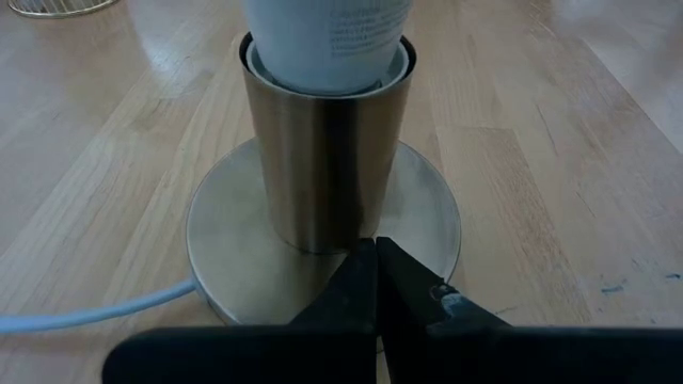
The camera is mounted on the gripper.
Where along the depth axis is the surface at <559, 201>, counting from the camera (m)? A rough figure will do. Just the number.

0.16

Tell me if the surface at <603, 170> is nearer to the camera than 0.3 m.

yep

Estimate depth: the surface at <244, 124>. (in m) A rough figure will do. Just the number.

0.19

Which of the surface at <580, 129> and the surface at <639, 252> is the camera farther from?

surface at <580, 129>

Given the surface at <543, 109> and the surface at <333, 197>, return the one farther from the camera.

surface at <543, 109>

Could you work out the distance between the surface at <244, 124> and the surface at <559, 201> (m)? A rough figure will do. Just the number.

0.16

